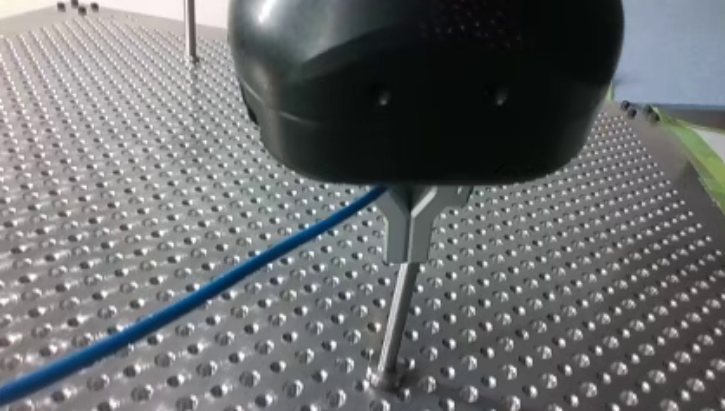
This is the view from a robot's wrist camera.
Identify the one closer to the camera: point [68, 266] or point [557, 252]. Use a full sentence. Checking point [68, 266] against point [557, 252], the one with less depth is point [68, 266].
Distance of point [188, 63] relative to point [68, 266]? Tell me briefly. The Euclidean distance from point [68, 266] to point [188, 63] measures 37 centimeters.
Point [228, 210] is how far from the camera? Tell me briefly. The depth of point [228, 210] is 36 centimeters.
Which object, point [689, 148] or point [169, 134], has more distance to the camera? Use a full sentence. Seen from the camera, of point [689, 148] and point [169, 134] the further one is point [689, 148].
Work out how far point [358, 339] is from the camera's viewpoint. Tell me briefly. The depth at point [358, 339] is 27 centimeters.
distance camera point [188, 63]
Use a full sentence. From the viewpoint of this photo, point [188, 63] is 60 centimeters away.
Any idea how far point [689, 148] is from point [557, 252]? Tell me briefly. The straight-line distance between point [689, 148] and point [557, 252] is 34 centimeters.
